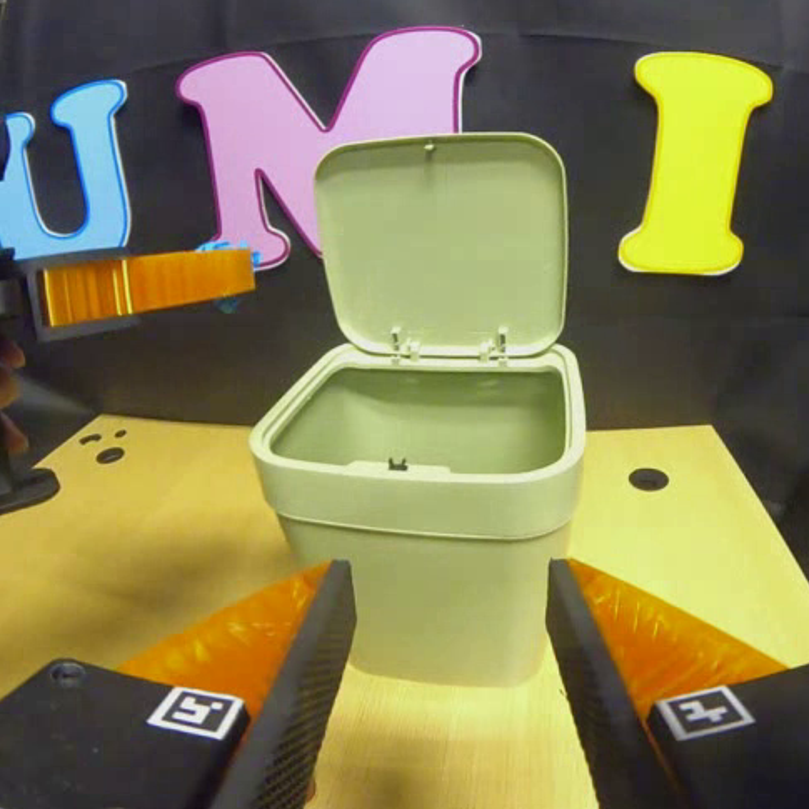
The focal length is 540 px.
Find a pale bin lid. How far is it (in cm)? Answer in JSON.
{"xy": [439, 204], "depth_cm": 38.3}
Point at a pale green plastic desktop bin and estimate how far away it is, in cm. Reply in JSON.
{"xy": [387, 474], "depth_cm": 26.7}
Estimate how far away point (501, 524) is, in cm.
26.2
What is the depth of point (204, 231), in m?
0.608
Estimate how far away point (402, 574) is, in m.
0.296
